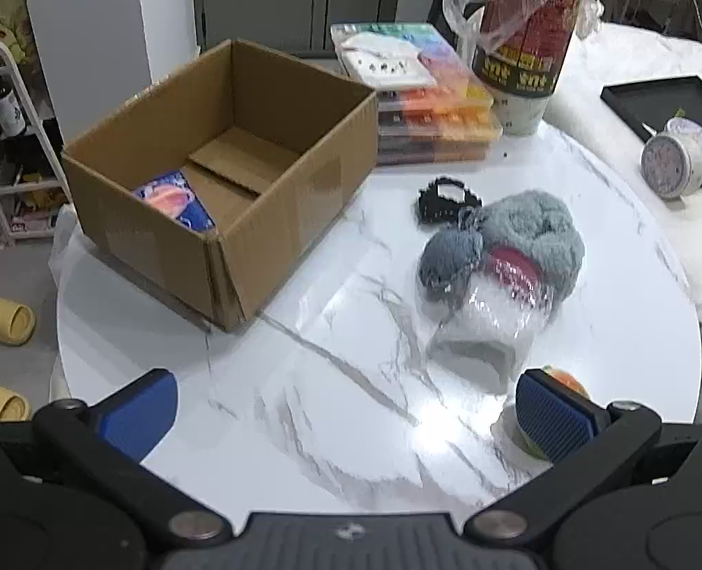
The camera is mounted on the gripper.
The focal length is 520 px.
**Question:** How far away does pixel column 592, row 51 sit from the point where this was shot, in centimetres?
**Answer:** 128.7 centimetres.

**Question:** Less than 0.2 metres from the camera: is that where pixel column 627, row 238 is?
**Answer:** No.

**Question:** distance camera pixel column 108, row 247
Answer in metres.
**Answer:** 0.362 metres.

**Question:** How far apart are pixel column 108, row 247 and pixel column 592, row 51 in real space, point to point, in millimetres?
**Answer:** 1438 millimetres.

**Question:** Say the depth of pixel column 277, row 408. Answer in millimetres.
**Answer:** 332 millimetres.

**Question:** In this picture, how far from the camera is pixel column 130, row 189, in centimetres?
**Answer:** 40.3 centimetres.

